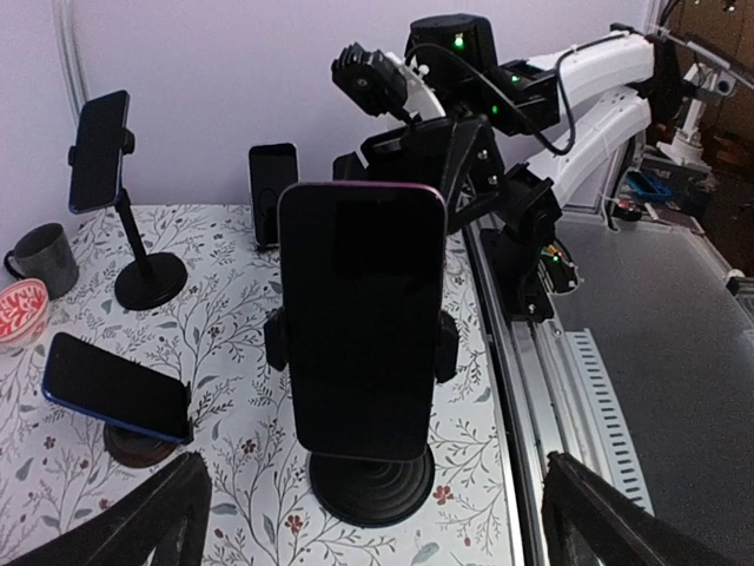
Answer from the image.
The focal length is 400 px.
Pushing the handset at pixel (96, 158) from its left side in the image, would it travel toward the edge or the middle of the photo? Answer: The middle.
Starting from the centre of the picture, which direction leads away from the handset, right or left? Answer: Right.
